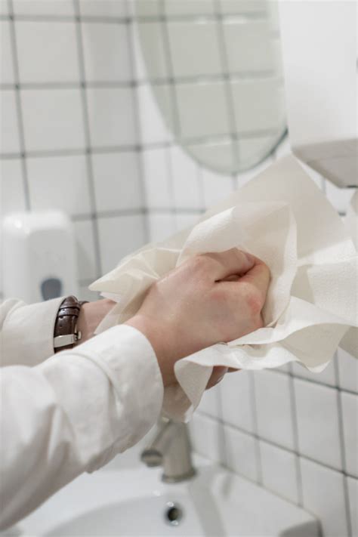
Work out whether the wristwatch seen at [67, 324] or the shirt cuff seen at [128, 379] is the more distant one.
The wristwatch
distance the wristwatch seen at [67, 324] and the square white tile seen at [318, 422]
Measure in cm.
Approximately 43.7 cm
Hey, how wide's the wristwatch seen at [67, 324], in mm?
Approximately 22 mm
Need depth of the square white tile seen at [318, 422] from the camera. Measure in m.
Approximately 1.423 m
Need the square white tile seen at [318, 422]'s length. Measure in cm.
Approximately 10.7 cm
